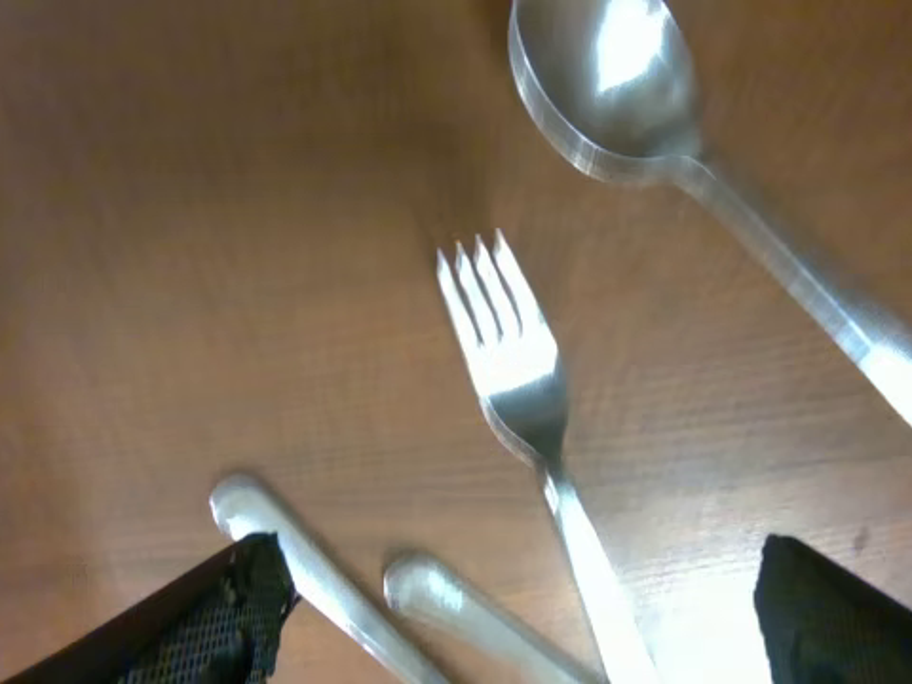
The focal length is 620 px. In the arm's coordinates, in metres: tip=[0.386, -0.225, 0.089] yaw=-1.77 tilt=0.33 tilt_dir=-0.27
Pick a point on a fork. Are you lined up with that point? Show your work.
Fork: pixel (510, 350)
Where the gripper would land: (508, 420)
Error right in the image ≈ 0.001 m
Error up in the image ≈ 0.023 m
Image right, in the arm's axes = (cos(yaw), sin(yaw)) = (cos(-1.77), sin(-1.77)) = (-0.198, -0.980)
Image up, in the arm's axes = (-sin(yaw), cos(yaw)) = (0.980, -0.198)
Move = error right · image right + error up · image up = 0.001 · (-0.198, -0.980) + 0.023 · (0.980, -0.198) = (0.022, -0.006) m
New position = tip + move = (0.386, -0.225) + (0.022, -0.006) = (0.408, -0.231) m
Distance to move = √(0.022² + (-0.006)²) = 0.023 m
Lined up (within 0.02 m)? 0.023 ≥ 0.02, so no
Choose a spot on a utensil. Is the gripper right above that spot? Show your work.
Utensil: pixel (599, 54)
Where the gripper would land: (508, 420)
Error right in the image ≈ 0.026 m
Error up in the image ≈ 0.109 m
Image right, in the arm's axes = (cos(yaw), sin(yaw)) = (cos(-1.77), sin(-1.77)) = (-0.198, -0.980)
Image up, in the arm's axes = (-sin(yaw), cos(yaw)) = (0.980, -0.198)
Move = error right · image right + error up · image up = 0.026 · (-0.198, -0.980) + 0.109 · (0.980, -0.198) = (0.102, -0.047) m
New position = tip + move = (0.386, -0.225) + (0.102, -0.047) = (0.488, -0.272) m
Distance to move = √(0.102² + (-0.047)²) = 0.112 m
Lined up (within 0.02 m)? 0.112 ≥ 0.02, so no
